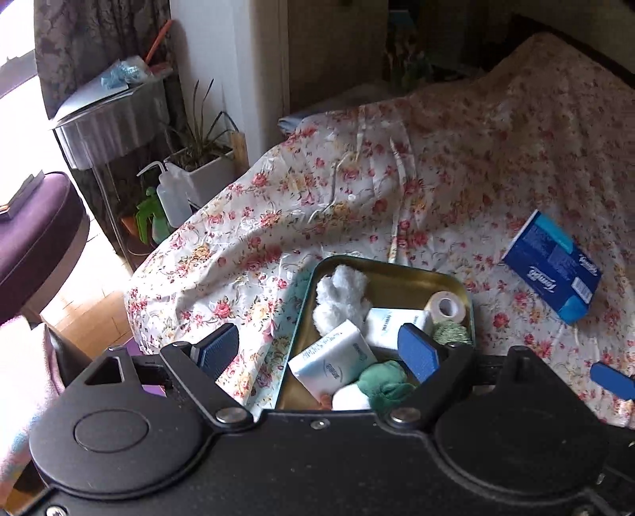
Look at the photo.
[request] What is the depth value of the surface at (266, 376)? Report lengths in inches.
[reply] About 11.6 inches
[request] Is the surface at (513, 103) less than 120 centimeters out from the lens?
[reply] Yes
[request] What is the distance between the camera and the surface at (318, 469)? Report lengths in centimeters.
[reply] About 4.5 centimeters
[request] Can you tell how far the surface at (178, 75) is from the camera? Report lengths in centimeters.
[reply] About 63.3 centimeters
